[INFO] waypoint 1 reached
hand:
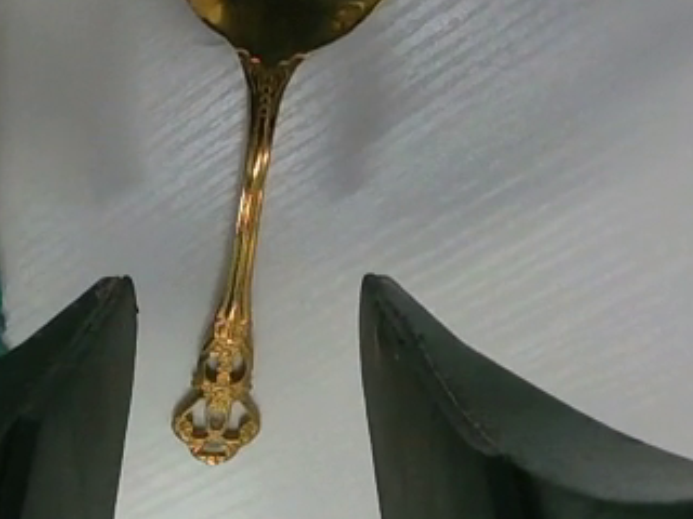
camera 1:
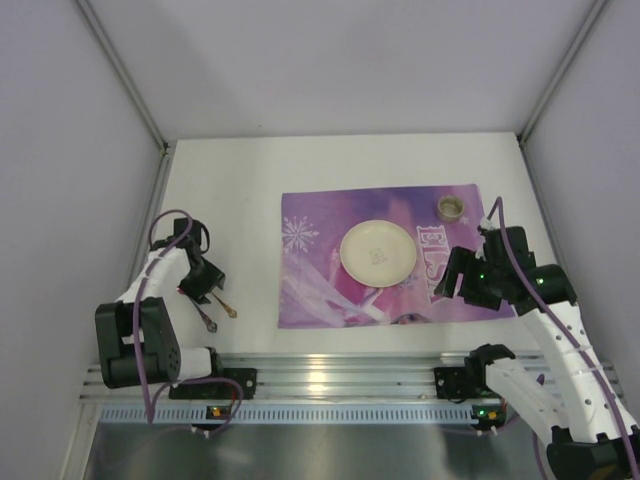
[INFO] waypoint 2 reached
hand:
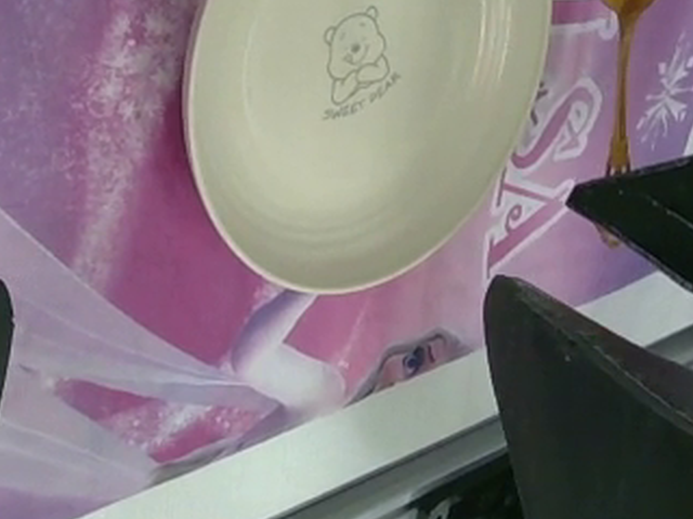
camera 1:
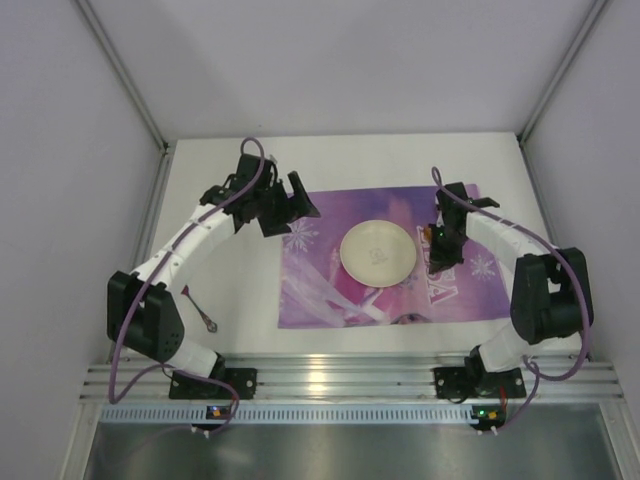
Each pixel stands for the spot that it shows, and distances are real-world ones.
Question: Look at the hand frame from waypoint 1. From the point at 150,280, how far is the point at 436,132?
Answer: approximately 6.5 centimeters

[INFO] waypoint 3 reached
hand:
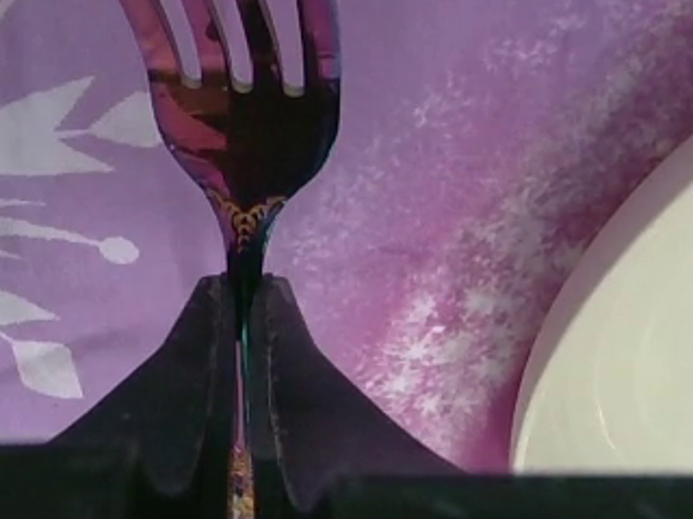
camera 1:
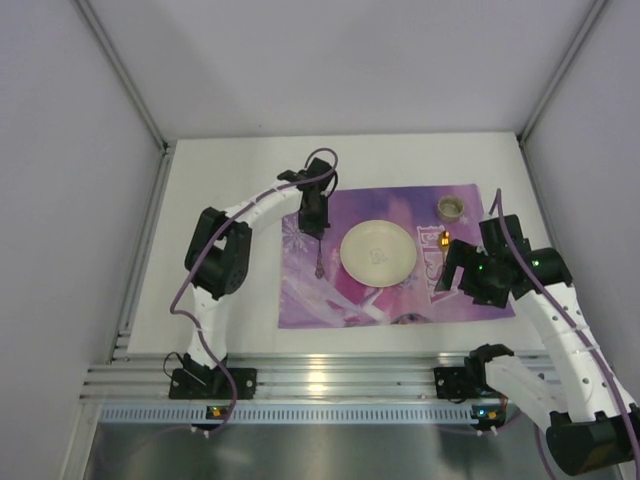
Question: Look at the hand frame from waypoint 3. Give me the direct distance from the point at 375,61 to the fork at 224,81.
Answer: approximately 3.9 centimeters

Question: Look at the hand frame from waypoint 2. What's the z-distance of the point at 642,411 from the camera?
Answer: approximately 9.5 centimeters

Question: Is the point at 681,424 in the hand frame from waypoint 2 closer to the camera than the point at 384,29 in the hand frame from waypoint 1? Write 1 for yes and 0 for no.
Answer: 1

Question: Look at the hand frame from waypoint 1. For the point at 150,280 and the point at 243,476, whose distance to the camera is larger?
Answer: the point at 243,476

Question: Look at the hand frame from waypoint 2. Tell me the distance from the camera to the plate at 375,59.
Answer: approximately 37.2 centimeters

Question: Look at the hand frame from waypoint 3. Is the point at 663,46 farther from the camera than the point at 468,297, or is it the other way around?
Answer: the point at 468,297

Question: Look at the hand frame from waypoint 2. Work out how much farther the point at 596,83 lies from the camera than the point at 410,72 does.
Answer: approximately 10.9 centimeters

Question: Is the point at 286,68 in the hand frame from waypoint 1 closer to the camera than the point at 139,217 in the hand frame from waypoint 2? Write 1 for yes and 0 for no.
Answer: 1

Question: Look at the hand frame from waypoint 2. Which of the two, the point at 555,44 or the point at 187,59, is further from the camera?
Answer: the point at 555,44

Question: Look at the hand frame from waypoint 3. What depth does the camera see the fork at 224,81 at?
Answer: approximately 11.9 centimeters

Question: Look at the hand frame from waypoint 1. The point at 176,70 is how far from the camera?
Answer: approximately 14.1 centimeters

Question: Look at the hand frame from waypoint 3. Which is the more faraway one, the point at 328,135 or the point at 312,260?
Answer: the point at 312,260

